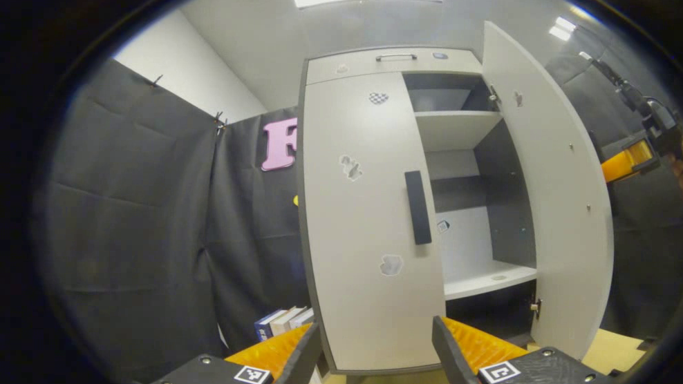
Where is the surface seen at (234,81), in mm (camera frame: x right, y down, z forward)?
(-1262, -1447, 2005)

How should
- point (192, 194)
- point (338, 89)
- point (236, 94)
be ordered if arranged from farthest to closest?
1. point (236, 94)
2. point (192, 194)
3. point (338, 89)

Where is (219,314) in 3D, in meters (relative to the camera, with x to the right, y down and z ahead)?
(-0.680, 0.690, 0.865)

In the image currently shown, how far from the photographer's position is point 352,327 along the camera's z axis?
36.9 cm

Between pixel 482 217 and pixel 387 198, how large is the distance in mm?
421

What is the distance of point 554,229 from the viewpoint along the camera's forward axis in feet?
0.886

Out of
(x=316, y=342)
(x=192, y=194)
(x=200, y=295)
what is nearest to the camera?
(x=316, y=342)

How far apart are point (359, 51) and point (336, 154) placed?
1.408 feet

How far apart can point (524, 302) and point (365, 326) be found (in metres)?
0.412

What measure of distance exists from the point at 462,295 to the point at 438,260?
0.100 meters

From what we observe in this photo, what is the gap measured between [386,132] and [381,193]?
0.155 meters

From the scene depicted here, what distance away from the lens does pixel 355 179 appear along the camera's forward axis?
0.445 metres

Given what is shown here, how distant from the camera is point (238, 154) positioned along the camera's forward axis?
1160 millimetres

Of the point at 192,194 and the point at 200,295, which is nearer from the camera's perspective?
the point at 200,295

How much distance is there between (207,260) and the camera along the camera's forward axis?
926 millimetres

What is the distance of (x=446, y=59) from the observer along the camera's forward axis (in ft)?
1.605

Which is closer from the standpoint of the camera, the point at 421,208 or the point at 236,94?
the point at 421,208

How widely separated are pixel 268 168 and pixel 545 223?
116.0cm

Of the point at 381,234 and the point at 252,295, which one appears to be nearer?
the point at 381,234

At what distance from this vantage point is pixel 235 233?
1.002m

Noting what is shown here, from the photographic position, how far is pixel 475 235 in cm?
60.5

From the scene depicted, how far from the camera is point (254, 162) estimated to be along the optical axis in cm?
113.7

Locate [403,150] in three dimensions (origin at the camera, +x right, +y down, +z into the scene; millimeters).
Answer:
(125, -101, 439)
